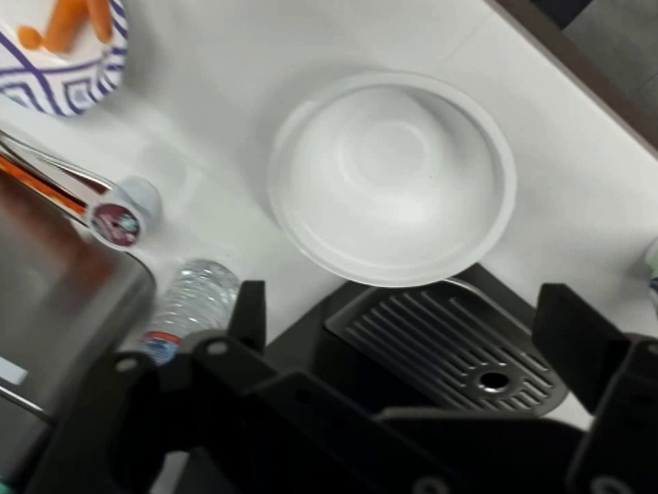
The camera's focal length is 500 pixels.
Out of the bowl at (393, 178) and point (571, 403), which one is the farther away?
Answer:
point (571, 403)
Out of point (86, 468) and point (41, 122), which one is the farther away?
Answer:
point (41, 122)
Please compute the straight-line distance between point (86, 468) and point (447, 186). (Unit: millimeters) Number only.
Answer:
325
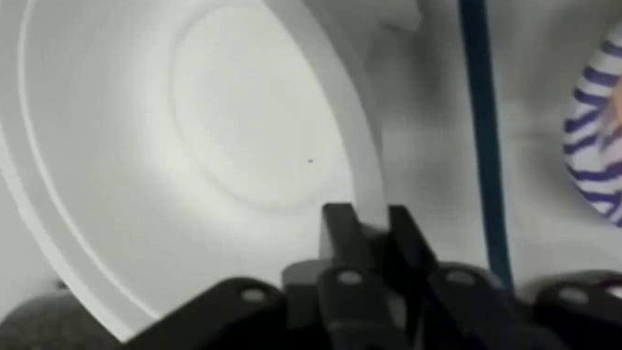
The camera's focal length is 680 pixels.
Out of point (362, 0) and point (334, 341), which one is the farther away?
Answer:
point (362, 0)
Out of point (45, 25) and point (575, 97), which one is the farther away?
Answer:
point (575, 97)
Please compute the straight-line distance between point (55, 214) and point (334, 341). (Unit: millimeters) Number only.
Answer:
160
